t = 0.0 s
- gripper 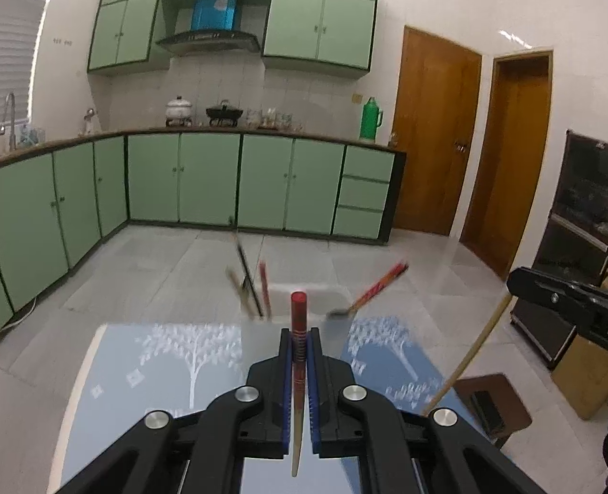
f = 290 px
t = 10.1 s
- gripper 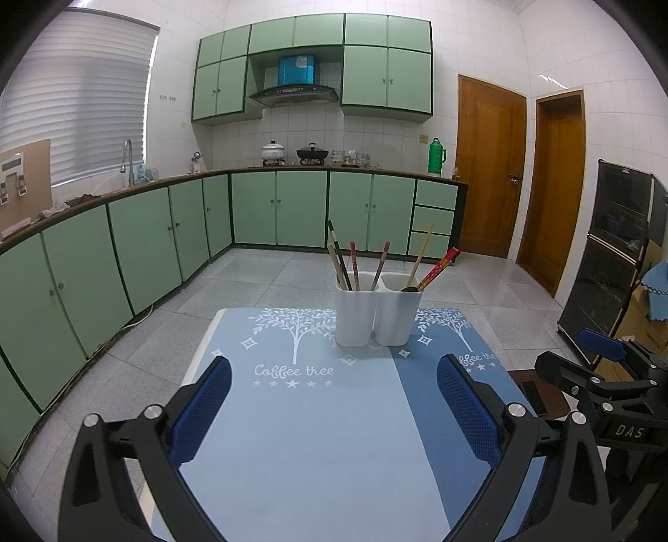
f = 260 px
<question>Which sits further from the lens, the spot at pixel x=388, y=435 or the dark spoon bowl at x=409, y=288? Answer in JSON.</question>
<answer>{"estimate": "dark spoon bowl at x=409, y=288"}</answer>
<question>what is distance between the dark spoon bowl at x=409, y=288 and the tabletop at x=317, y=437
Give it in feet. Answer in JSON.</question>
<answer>{"estimate_ft": 0.9}</answer>
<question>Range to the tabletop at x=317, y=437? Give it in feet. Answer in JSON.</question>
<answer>{"estimate_ft": 1.0}</answer>
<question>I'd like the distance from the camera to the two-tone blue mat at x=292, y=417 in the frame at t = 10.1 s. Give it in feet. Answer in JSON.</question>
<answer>{"estimate_ft": 1.1}</answer>
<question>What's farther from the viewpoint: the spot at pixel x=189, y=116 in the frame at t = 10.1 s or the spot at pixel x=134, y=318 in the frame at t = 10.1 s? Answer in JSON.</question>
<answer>{"estimate": "spot at pixel x=189, y=116 in the frame at t = 10.1 s"}</answer>
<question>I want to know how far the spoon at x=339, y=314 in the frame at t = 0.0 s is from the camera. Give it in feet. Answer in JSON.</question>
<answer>{"estimate_ft": 1.2}</answer>
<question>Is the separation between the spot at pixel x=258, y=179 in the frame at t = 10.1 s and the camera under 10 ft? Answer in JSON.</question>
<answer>{"estimate": true}</answer>
